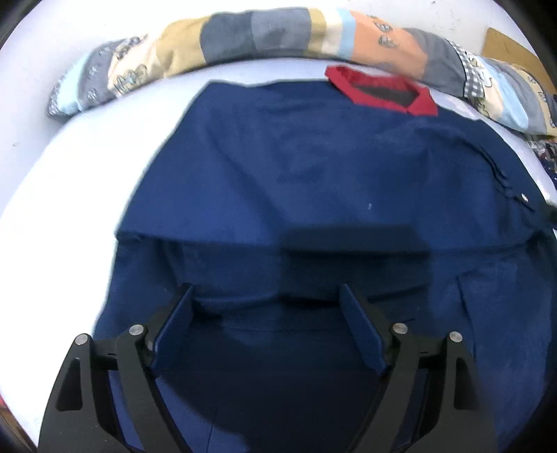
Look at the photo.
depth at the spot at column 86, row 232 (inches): 7.8
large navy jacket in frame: Yes
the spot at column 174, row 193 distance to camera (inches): 5.8
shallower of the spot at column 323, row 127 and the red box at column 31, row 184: Not in the image
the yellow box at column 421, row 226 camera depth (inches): Not found
